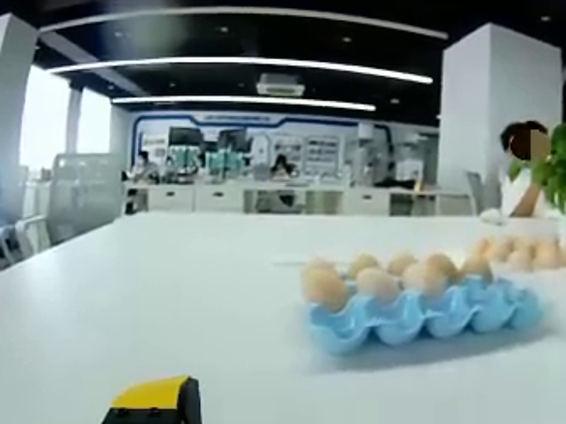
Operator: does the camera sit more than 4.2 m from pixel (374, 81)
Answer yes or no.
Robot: yes
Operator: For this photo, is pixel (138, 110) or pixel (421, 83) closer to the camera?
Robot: pixel (421, 83)
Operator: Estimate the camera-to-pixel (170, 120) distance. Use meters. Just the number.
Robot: 6.28
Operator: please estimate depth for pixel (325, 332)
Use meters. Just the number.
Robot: 0.26
